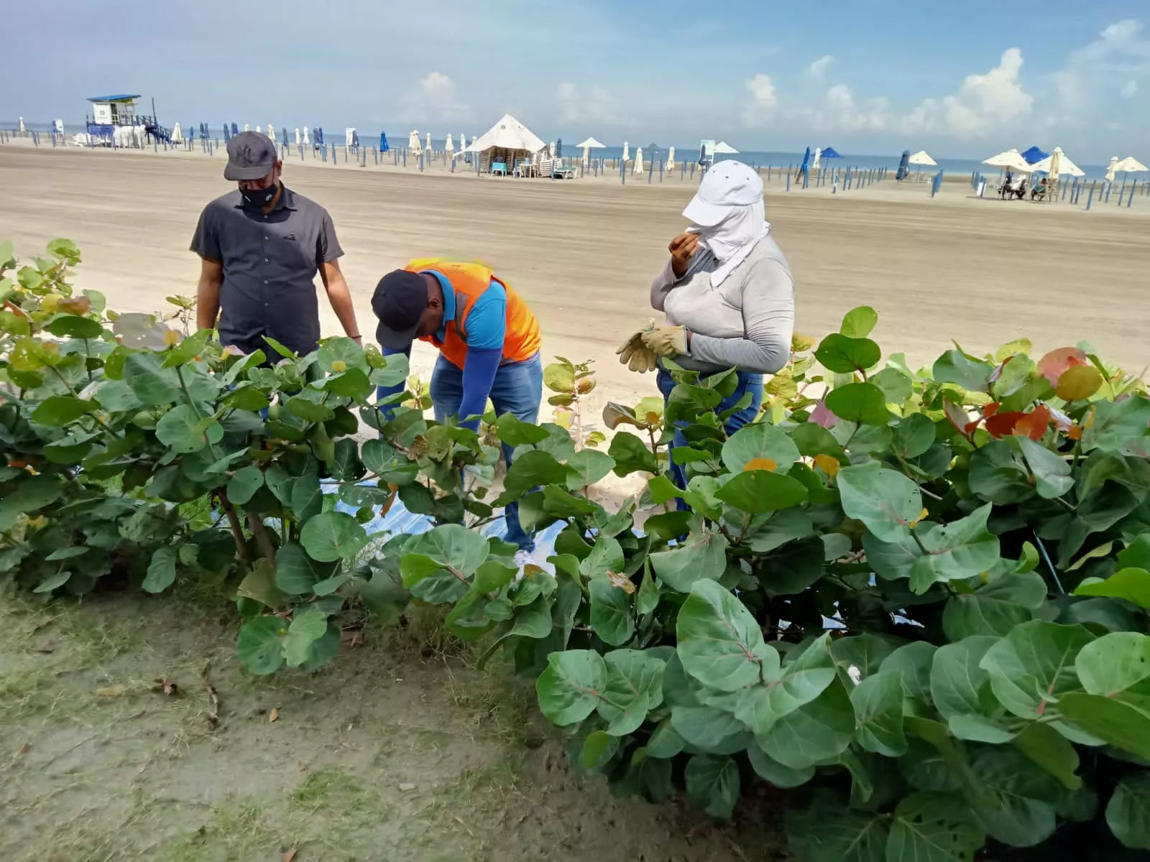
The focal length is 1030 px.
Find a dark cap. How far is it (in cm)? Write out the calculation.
Location: (399, 308)
Endpoints: (391, 350), (406, 270)
Apparent size = sqrt((406 - 391)**2 + (350 - 270)**2) = 81 px
True size ~ 23.6 cm
Distance from the camera = focal length * true size / apparent size = 1030 * 23.6 / 81 = 300.1 cm
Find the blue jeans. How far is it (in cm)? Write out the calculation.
Location: (505, 398)
Endpoints: (440, 354), (532, 549)
Apparent size = sqrt((532 - 440)**2 + (549 - 354)**2) = 216 px
True size ~ 75.6 cm
Distance from the camera = focal length * true size / apparent size = 1030 * 75.6 / 216 = 360.5 cm
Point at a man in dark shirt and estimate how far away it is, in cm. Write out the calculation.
Location: (267, 256)
Endpoints: (239, 135), (285, 346)
Apparent size = sqrt((285 - 239)**2 + (346 - 135)**2) = 216 px
True size ~ 77.8 cm
Distance from the camera = focal length * true size / apparent size = 1030 * 77.8 / 216 = 371.0 cm
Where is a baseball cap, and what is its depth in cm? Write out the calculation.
Location: (724, 193)
Endpoints: (687, 218), (753, 172)
Apparent size = sqrt((753 - 687)**2 + (218 - 172)**2) = 80 px
True size ~ 25.0 cm
Distance from the camera = focal length * true size / apparent size = 1030 * 25.0 / 80 = 321.9 cm
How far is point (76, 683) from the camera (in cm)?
225.2
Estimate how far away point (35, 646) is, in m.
2.343
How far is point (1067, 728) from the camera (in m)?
1.426
